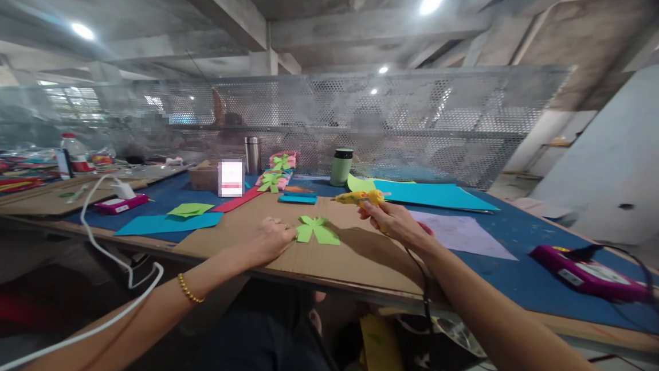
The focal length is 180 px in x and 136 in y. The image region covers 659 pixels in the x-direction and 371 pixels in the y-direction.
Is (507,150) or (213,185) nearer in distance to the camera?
(213,185)

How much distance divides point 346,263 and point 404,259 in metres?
0.105

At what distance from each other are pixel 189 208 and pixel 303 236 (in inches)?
13.47

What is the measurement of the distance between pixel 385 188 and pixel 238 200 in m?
0.524

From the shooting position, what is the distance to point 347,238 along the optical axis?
0.395 metres

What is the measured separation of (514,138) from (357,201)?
70.5cm

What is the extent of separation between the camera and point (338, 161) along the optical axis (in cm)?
68.2

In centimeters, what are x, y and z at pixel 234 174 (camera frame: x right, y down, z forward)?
(-31.5, -4.8, 54.6)

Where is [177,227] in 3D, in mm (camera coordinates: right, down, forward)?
(-343, 127, 344)

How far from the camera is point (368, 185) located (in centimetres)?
72.8

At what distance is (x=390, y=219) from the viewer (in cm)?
32.5

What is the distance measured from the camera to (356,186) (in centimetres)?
69.7

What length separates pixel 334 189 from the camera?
0.693 m

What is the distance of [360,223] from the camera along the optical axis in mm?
458

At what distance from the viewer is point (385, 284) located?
29.7cm

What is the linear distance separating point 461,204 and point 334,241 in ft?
1.462

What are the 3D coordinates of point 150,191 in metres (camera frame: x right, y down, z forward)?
(-0.618, 0.026, 0.509)

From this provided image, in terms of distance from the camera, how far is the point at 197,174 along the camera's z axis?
1.713ft

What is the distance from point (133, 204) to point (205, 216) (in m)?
0.231
